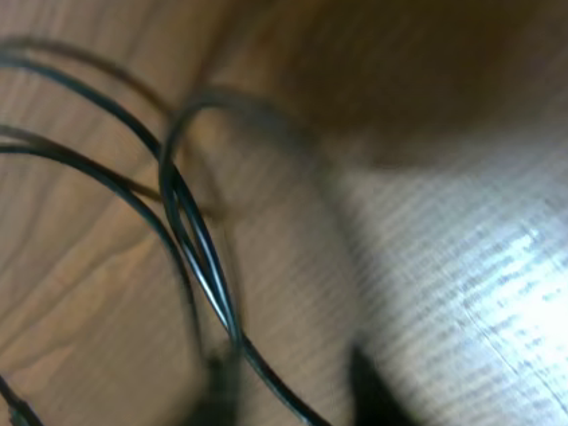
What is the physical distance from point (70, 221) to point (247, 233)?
0.091 m

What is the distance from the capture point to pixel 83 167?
0.183m

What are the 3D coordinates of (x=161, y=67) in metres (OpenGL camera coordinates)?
(-0.043, 0.051, -0.153)

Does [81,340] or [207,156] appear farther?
[81,340]

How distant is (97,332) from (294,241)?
0.126 meters

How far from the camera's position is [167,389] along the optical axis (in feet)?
0.692

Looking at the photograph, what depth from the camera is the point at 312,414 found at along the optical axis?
180 mm

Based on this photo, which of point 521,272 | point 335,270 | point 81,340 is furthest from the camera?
point 81,340

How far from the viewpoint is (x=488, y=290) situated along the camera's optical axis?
0.441 ft

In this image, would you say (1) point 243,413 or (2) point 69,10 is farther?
(1) point 243,413

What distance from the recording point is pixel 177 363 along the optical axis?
0.662ft

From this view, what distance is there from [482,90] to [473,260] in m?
0.050

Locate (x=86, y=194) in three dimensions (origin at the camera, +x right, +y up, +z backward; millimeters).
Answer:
(-85, 8, -187)

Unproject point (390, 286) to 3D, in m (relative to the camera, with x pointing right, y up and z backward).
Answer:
(0.036, -0.025, -0.147)

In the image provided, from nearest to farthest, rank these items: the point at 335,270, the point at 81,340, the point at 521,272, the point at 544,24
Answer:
the point at 544,24 < the point at 521,272 < the point at 335,270 < the point at 81,340

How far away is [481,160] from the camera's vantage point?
0.123 m

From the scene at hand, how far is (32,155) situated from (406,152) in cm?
16.0

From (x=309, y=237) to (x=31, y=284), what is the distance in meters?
0.161

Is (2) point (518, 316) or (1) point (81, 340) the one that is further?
(1) point (81, 340)

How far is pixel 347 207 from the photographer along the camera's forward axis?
0.144 metres

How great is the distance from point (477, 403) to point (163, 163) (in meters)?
0.142

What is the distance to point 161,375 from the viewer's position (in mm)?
210

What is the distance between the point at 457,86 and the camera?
0.392 feet
